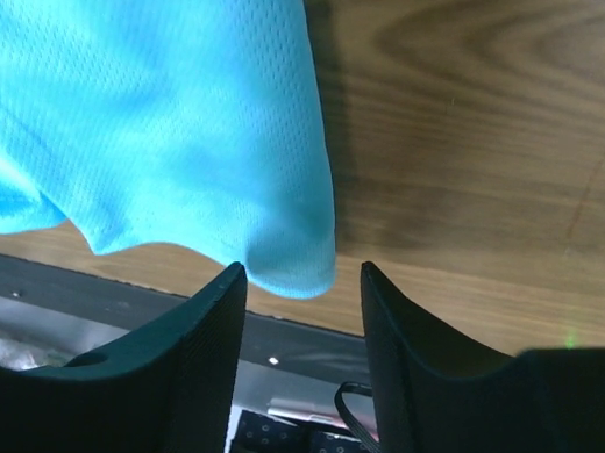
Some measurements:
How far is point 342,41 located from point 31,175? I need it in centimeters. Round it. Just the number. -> 11
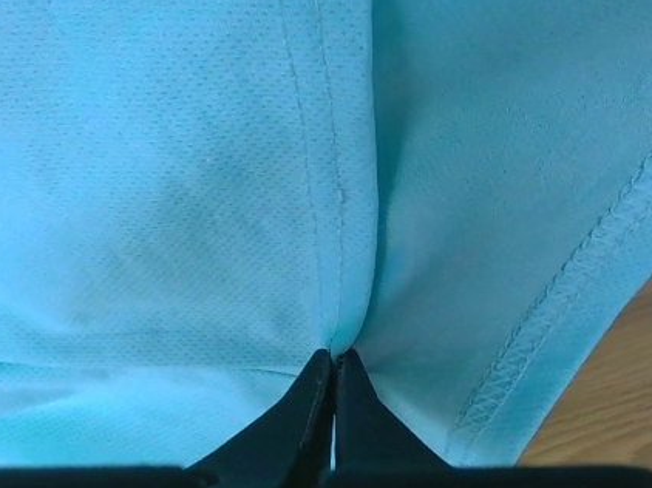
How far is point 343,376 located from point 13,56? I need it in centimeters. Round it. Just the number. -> 8
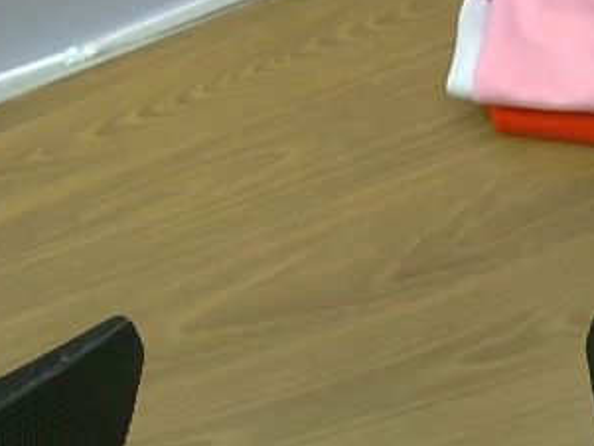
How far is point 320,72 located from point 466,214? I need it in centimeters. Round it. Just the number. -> 15
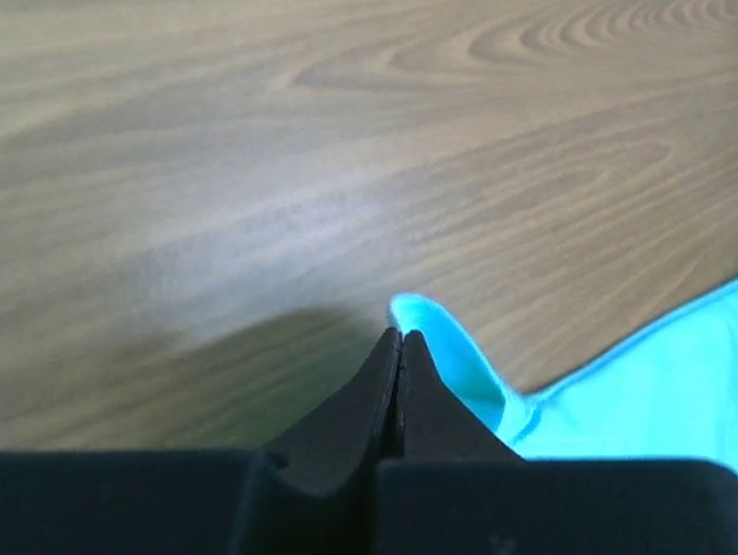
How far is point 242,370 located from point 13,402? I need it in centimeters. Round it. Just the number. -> 7
